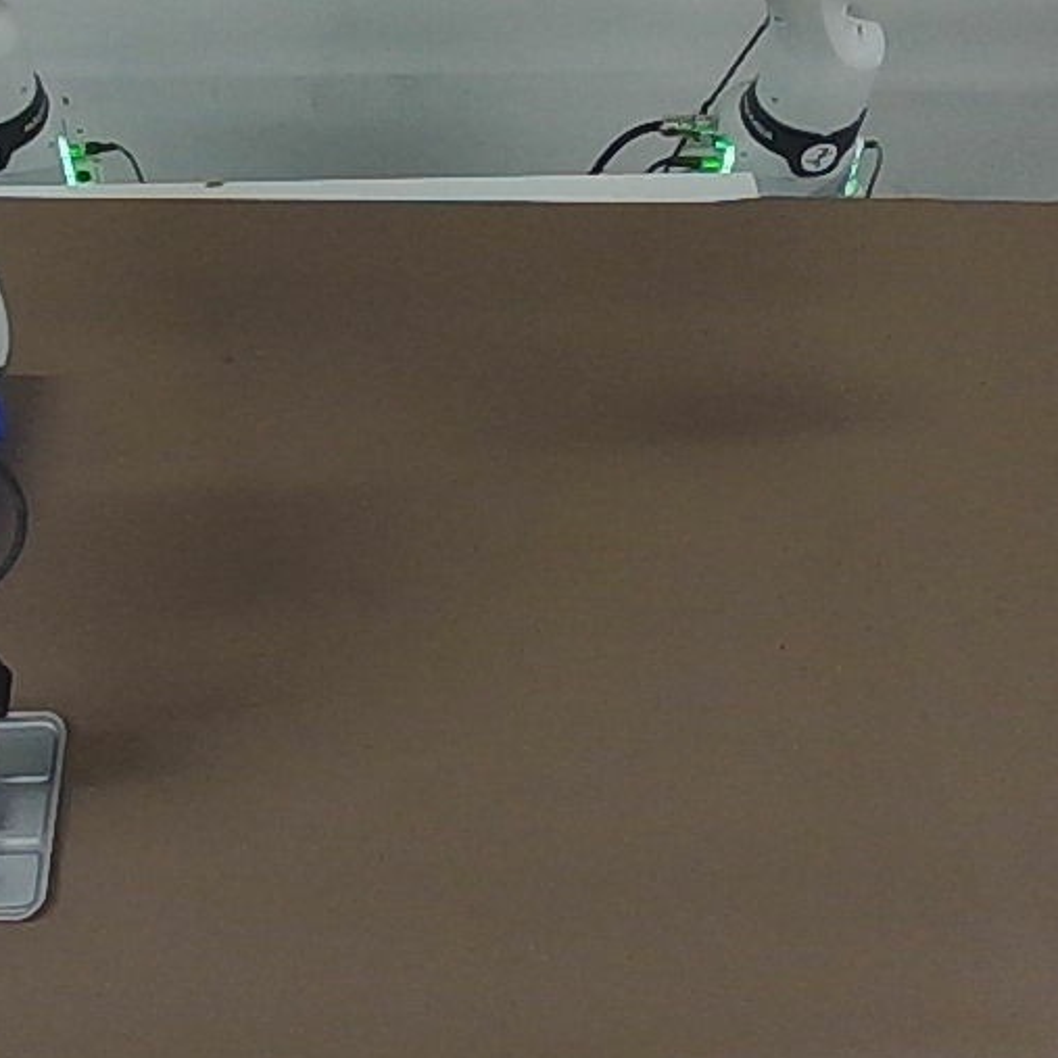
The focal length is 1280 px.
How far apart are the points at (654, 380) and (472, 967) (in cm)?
52.2
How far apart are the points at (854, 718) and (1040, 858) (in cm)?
14.7
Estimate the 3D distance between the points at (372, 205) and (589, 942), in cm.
70.3
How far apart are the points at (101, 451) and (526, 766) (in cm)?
43.4
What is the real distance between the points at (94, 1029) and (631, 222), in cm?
83.7
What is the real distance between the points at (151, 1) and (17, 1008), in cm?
136.3
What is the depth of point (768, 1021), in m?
0.815
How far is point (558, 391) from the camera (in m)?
1.110
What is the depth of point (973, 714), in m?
0.941
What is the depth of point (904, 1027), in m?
0.814
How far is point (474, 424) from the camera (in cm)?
109.2
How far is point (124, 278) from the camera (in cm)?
117.9
